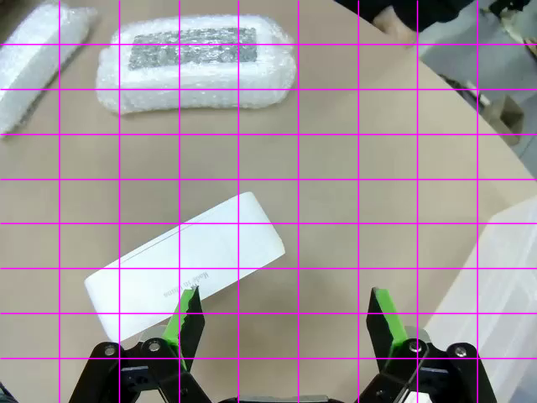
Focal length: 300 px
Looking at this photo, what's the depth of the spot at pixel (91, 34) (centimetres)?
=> Looking through the camera, the spot at pixel (91, 34) is about 27.4 cm away.
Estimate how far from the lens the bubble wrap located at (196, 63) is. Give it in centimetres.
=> The z-distance from the camera to the bubble wrap located at (196, 63) is 22.1 cm.
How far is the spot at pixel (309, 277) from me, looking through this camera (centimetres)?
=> The depth of the spot at pixel (309, 277) is 25.3 cm.
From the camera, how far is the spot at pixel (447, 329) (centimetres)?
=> Looking through the camera, the spot at pixel (447, 329) is about 21.2 cm away.
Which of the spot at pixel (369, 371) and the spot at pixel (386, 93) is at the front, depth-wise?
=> When the spot at pixel (369, 371) and the spot at pixel (386, 93) are compared by distance to the camera, the closer is the spot at pixel (369, 371).
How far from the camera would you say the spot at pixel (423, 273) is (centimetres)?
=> The spot at pixel (423, 273) has a depth from the camera of 26.3 cm.
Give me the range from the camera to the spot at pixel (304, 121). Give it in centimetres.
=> In this image, the depth of the spot at pixel (304, 121) is roughly 27.7 cm.
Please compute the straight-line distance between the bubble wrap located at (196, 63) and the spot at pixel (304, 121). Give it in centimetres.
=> The Euclidean distance from the bubble wrap located at (196, 63) to the spot at pixel (304, 121) measures 11.4 cm.
